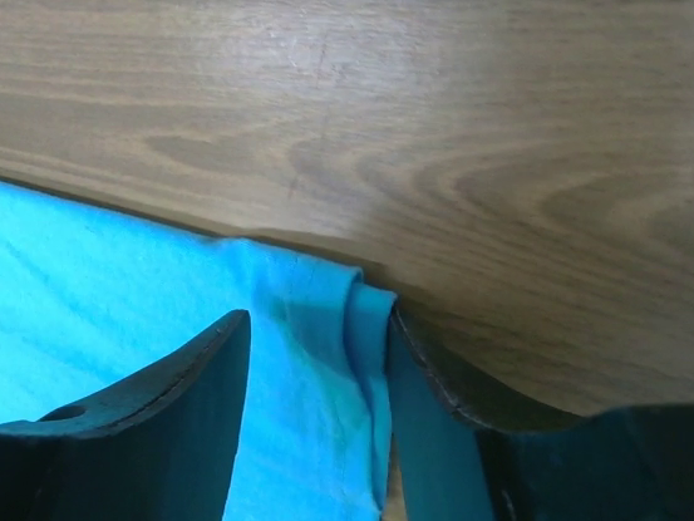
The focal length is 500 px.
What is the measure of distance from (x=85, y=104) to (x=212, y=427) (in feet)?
0.453

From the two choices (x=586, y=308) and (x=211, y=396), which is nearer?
(x=211, y=396)

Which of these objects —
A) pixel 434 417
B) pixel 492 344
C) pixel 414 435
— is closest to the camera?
pixel 434 417

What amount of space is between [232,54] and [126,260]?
89 mm

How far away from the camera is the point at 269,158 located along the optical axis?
154 mm

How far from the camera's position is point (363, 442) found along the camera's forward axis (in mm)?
166

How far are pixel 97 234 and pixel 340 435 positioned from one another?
12.0cm

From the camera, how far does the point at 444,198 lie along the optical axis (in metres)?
0.135

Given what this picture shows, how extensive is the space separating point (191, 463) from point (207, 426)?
11 millimetres

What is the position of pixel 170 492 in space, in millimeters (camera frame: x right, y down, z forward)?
(-28, 37, 78)

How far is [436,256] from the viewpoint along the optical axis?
5.55 inches

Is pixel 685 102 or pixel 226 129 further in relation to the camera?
pixel 226 129

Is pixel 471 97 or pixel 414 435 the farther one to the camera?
pixel 471 97

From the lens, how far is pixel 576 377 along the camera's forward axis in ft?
0.442

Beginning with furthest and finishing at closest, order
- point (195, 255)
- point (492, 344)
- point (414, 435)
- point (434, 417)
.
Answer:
point (195, 255) > point (492, 344) > point (414, 435) > point (434, 417)

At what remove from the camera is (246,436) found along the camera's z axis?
190 millimetres

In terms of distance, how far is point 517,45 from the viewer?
0.377ft

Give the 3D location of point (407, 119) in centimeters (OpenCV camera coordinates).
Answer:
(1.6, -3.7, 13.2)

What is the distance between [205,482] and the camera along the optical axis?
0.098m

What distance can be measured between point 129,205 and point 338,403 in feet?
0.352

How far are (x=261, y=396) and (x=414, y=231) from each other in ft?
0.280

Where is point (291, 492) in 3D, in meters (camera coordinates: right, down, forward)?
(-0.021, 0.090, 0.191)

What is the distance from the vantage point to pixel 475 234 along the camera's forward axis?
13.4 cm
